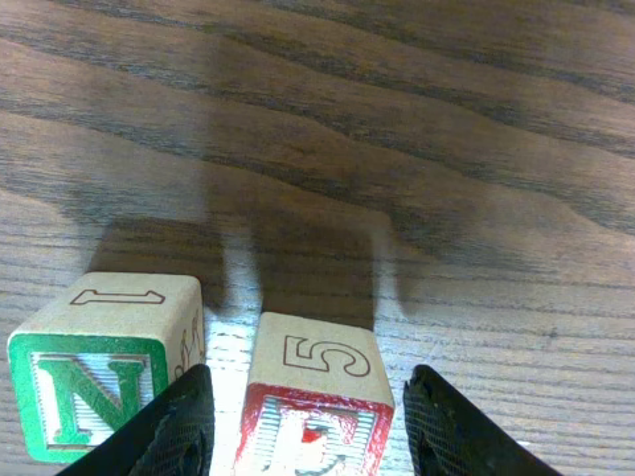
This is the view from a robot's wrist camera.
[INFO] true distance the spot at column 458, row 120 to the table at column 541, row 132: 20 mm
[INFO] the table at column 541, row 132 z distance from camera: 101 mm
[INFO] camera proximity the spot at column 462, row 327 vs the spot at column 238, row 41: the spot at column 238, row 41
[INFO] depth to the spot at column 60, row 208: 100 mm
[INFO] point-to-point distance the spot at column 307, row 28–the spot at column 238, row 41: 15 mm
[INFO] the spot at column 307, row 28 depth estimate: 92 mm
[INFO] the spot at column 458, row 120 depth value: 99 mm
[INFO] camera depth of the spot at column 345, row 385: 88 mm
